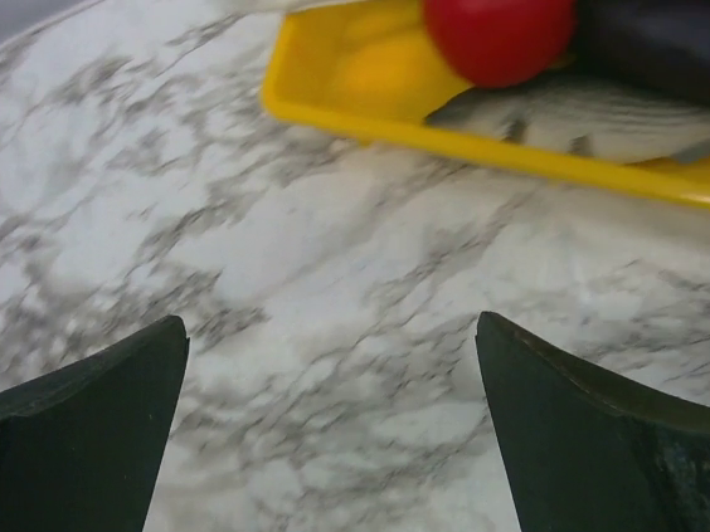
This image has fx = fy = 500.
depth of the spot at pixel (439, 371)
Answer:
322 millimetres
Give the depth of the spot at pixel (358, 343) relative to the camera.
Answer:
343 millimetres
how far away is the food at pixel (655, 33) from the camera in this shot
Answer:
239 millimetres
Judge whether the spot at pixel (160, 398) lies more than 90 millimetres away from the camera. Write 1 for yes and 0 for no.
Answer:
1
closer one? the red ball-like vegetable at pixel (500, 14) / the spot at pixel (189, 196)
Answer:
the red ball-like vegetable at pixel (500, 14)
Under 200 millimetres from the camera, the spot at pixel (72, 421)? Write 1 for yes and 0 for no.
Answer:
1
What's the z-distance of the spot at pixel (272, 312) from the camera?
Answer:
368 millimetres
